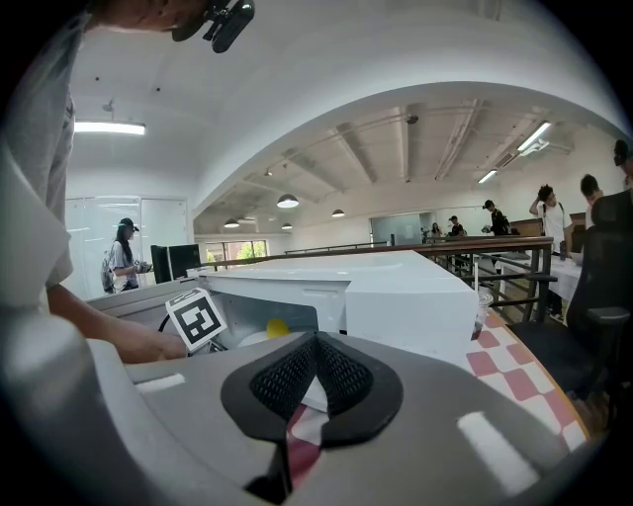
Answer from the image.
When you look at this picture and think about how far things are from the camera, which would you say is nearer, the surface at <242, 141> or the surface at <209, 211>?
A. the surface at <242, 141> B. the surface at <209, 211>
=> A
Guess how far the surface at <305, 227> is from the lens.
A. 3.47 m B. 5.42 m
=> B
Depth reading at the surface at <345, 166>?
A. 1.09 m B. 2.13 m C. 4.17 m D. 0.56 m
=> C
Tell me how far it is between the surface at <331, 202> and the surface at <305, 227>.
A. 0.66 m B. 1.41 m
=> B
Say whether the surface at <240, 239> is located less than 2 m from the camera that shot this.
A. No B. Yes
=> A
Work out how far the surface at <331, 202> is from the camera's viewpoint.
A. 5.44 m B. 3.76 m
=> A
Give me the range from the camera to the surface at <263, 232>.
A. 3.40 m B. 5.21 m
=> B
